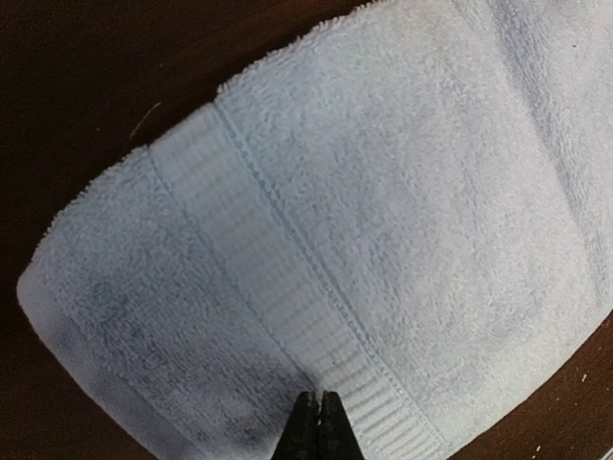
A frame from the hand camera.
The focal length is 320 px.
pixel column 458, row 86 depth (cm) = 9.5
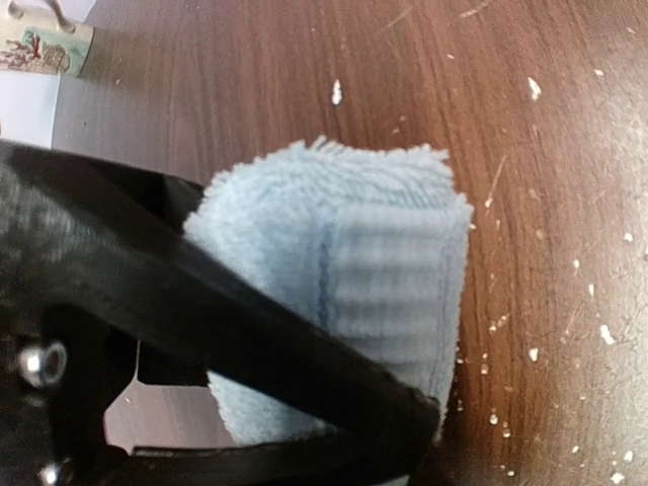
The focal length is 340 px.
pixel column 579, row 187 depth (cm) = 7.1
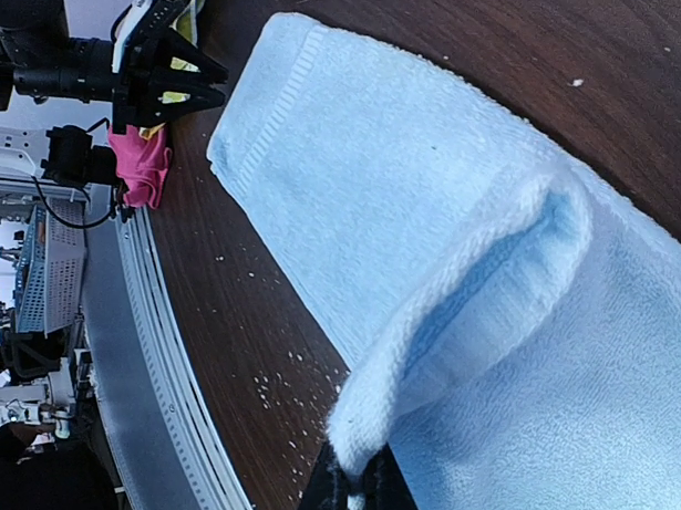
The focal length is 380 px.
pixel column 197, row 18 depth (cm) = 43.0
